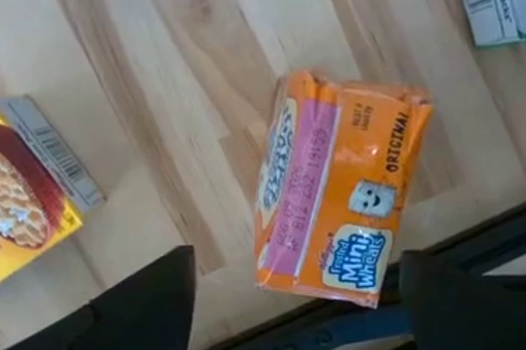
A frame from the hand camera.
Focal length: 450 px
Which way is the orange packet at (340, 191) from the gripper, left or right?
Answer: Right.
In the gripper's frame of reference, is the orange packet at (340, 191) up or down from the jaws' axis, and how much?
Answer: Should be 9 mm up.
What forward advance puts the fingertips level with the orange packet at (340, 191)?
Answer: Something like 30 mm.
